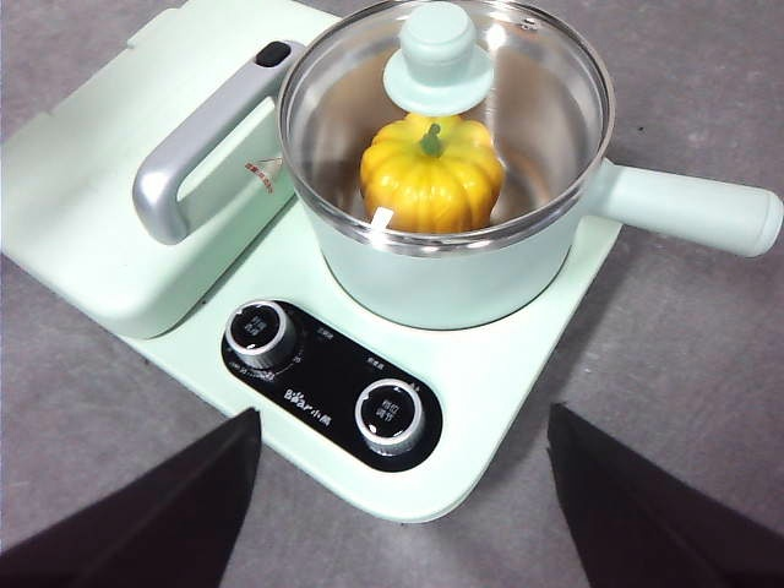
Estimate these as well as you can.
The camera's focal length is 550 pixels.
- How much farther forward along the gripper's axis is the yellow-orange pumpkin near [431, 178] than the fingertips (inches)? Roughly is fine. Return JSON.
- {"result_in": 7}
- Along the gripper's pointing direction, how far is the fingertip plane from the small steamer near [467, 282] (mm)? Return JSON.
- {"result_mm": 135}
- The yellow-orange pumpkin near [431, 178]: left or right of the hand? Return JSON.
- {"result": "right"}
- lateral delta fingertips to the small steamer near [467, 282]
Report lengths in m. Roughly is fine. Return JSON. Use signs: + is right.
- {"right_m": 0.03}
